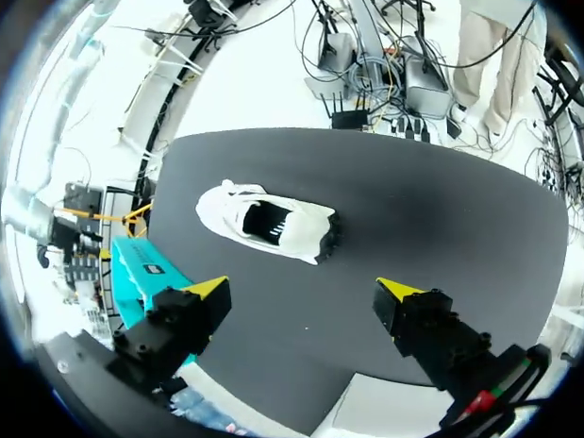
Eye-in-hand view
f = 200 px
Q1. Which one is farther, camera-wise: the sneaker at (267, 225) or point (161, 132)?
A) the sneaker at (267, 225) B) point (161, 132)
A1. B

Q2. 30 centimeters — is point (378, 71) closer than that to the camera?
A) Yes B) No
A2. B

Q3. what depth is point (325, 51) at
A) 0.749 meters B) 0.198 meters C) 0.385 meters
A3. A

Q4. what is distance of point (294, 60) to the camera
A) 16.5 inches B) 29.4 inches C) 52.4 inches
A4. C

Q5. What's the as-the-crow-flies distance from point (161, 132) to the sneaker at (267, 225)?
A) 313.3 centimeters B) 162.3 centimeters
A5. A

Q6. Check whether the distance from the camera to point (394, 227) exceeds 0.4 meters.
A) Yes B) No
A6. B

